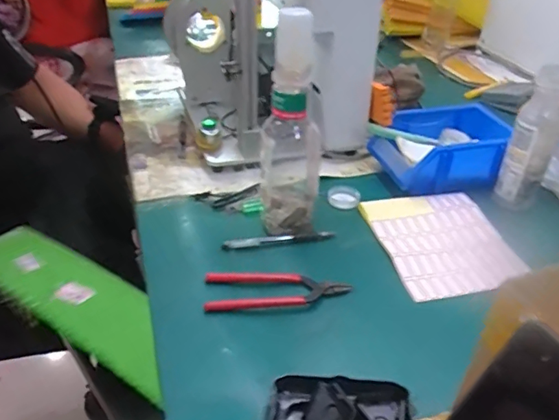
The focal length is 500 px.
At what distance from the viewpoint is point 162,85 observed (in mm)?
1021

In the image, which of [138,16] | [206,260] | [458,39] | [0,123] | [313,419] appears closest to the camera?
[313,419]

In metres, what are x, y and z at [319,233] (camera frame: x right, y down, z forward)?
(0.046, 0.027, 0.585)

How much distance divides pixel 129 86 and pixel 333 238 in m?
0.623

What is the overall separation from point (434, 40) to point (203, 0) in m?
0.780

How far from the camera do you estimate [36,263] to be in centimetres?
53.8

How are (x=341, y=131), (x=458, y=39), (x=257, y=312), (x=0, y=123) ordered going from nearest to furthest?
(x=257, y=312), (x=341, y=131), (x=0, y=123), (x=458, y=39)

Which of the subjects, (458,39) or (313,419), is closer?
(313,419)

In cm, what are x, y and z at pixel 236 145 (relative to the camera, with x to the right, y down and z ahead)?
(-6.5, -9.8, 76.2)

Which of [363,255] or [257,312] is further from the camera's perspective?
[363,255]

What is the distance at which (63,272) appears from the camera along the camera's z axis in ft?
1.689

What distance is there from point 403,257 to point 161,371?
287mm

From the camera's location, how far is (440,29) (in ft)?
4.331

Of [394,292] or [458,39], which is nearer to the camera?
[394,292]

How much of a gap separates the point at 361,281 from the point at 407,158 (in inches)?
9.50

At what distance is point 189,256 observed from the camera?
542 millimetres

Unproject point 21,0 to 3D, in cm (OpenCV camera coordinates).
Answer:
(-103.4, -83.9, 203.9)

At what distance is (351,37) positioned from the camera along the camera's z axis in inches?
26.15

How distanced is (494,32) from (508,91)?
27.9 cm

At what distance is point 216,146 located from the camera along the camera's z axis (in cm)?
73.1

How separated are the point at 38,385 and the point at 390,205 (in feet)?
3.606

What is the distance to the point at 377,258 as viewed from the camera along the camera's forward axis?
553 millimetres

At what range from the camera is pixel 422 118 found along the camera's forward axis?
73.1cm
